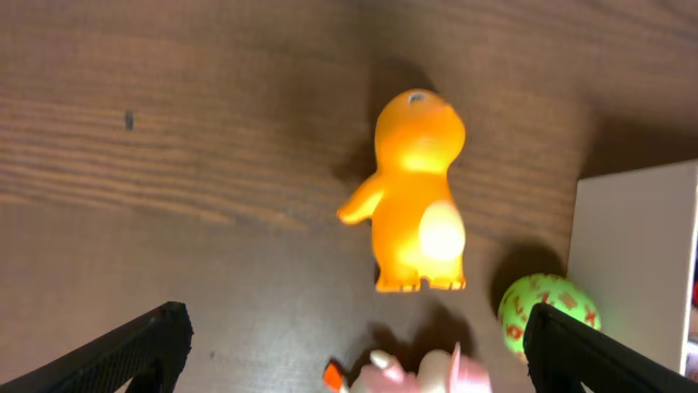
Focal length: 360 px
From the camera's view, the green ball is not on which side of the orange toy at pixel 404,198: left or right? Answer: left
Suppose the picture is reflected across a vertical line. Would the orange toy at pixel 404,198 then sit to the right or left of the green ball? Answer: right
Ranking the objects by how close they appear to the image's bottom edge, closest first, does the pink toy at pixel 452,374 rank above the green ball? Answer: yes
